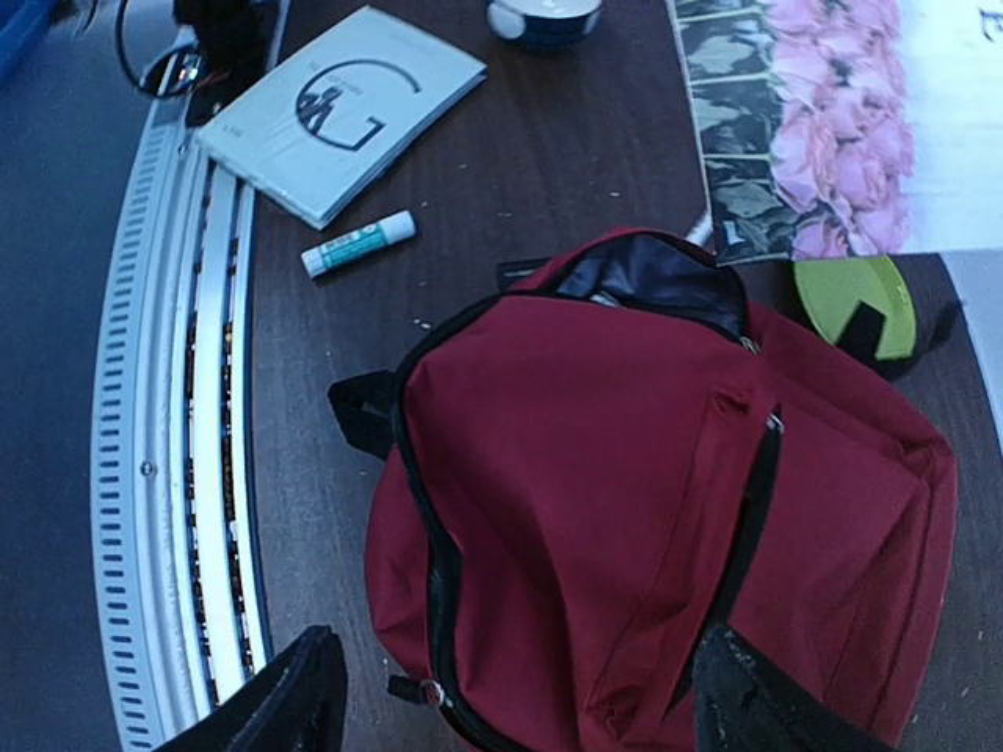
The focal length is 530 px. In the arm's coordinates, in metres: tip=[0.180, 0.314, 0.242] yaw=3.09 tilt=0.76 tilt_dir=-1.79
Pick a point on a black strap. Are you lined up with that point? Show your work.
Black strap: pixel (361, 398)
Where the gripper would land if lowered straight down: (458, 586)
Error right in the picture ≈ -0.063 m
Error up in the picture ≈ 0.115 m
Picture right, in the arm's axes = (cos(yaw), sin(yaw)) = (cos(3.09), sin(3.09)) = (-0.999, 0.052)
Picture up, in the arm's axes = (-sin(yaw), cos(yaw)) = (-0.052, -0.999)
Move = error right × picture right + error up × picture up = -0.063 × (-0.999, 0.052) + 0.115 × (-0.052, -0.999) = (0.057, -0.118) m
Goal = tip + move = (0.180, 0.314) + (0.057, -0.118) = (0.237, 0.196) m
Length of the move = √(0.057² + (-0.118)²) = 0.131 m
Lined up (within 0.02 m)? 0.131 ≥ 0.02, so no
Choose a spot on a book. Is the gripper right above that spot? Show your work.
Book: pixel (318, 129)
Where the gripper would land if lowered straight down: (458, 586)
Error right in the picture ≈ -0.121 m
Error up in the picture ≈ 0.331 m
Picture right, in the arm's axes = (cos(yaw), sin(yaw)) = (cos(3.09), sin(3.09)) = (-0.999, 0.052)
Picture up, in the arm's axes = (-sin(yaw), cos(yaw)) = (-0.052, -0.999)
Move = error right × picture right + error up × picture up = -0.121 × (-0.999, 0.052) + 0.331 × (-0.052, -0.999) = (0.104, -0.337) m
Goal = tip + move = (0.180, 0.314) + (0.104, -0.337) = (0.284, -0.023) m
Length of the move = √(0.104² + (-0.337)²) = 0.353 m
Lined up (within 0.02 m)? 0.353 ≥ 0.02, so no
